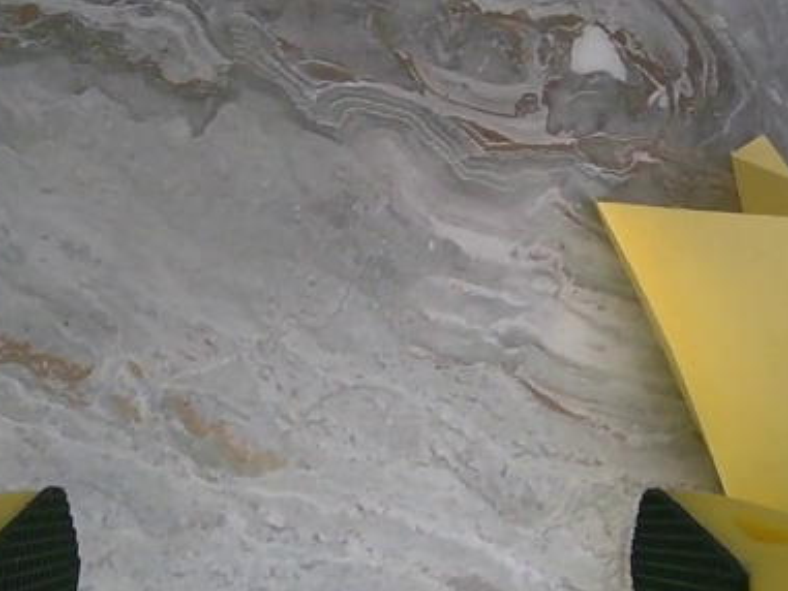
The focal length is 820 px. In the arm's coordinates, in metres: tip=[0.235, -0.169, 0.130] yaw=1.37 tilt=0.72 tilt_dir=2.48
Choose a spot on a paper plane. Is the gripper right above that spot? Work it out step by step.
Paper plane: at (778, 354)
Spot straight below the gripper: (180, 454)
Offset right in the picture ≈ 0.167 m
Offset up in the picture ≈ 0.025 m
Picture right, in the arm's axes = (cos(yaw), sin(yaw)) = (cos(1.37), sin(1.37)) = (0.199, 0.980)
Picture up, in the arm's axes = (-sin(yaw), cos(yaw)) = (-0.980, 0.199)
Move = offset right × picture right + offset up × picture up = 0.167 × (0.199, 0.980) + 0.025 × (-0.980, 0.199) = (0.009, 0.169) m
Goal = tip + move = (0.235, -0.169) + (0.009, 0.169) = (0.244, 0.000) m
Length of the move = √(0.009² + 0.169²) = 0.169 m
Lined up (within 0.02 m)? 0.169 ≥ 0.02, so no
